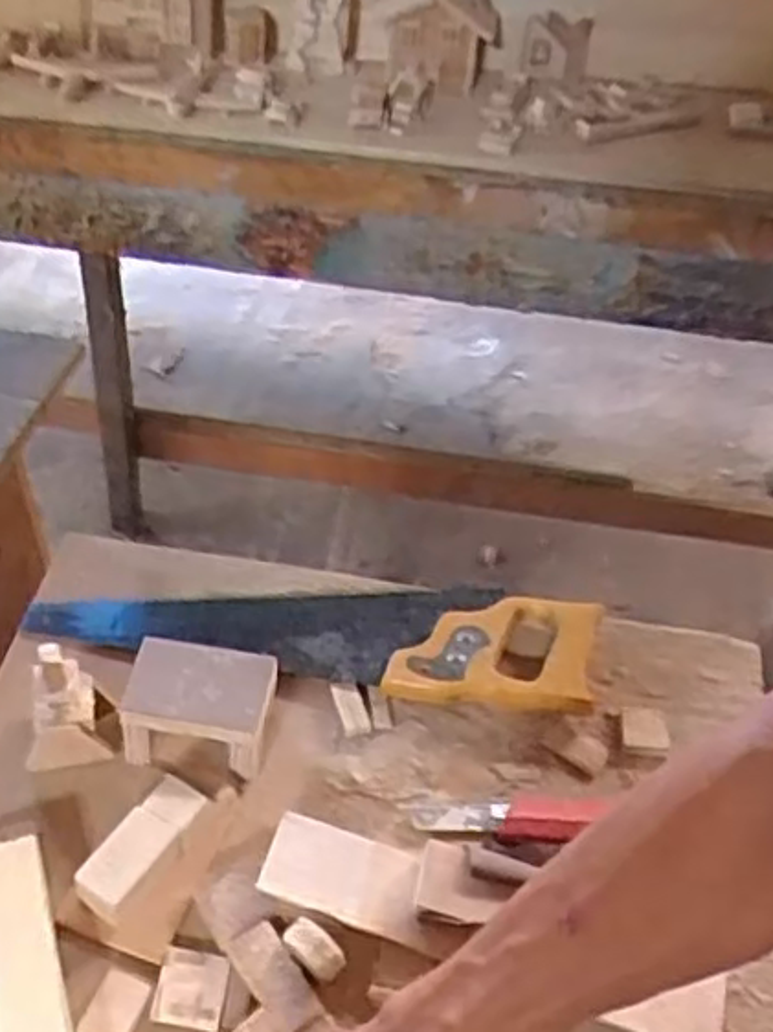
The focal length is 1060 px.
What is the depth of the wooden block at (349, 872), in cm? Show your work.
Opposite edges: (257, 880), (423, 939)
Actual size ≈ 10.5 cm
Apparent size = √((423 - 257)² + (939 - 880)²) = 176 px
Depth = focal length · actual size / apparent size = 1060 · 10.5 / 176 = 63.2 cm
